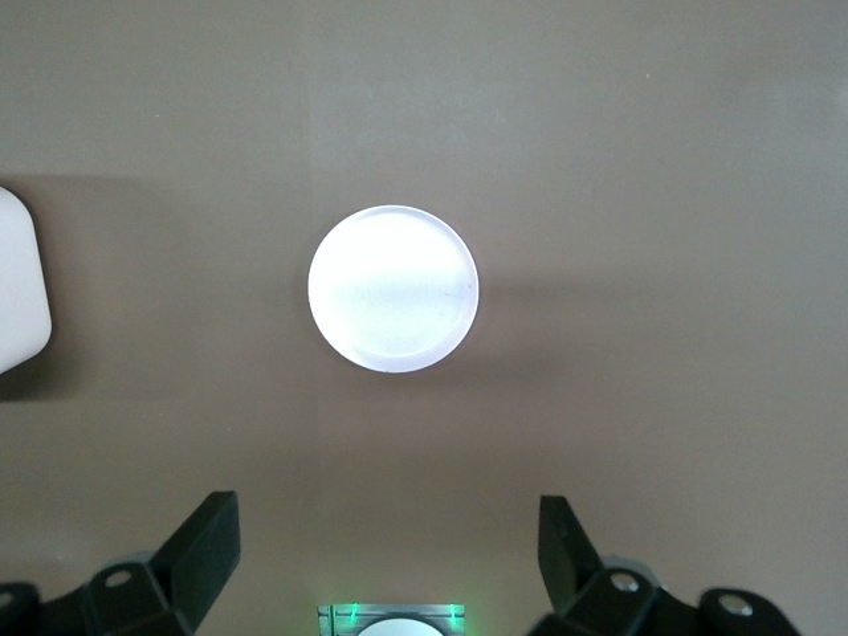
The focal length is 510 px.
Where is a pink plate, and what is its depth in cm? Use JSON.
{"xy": [392, 288], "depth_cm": 57.1}
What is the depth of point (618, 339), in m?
0.59
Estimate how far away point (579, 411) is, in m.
0.61
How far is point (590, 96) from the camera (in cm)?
52.3
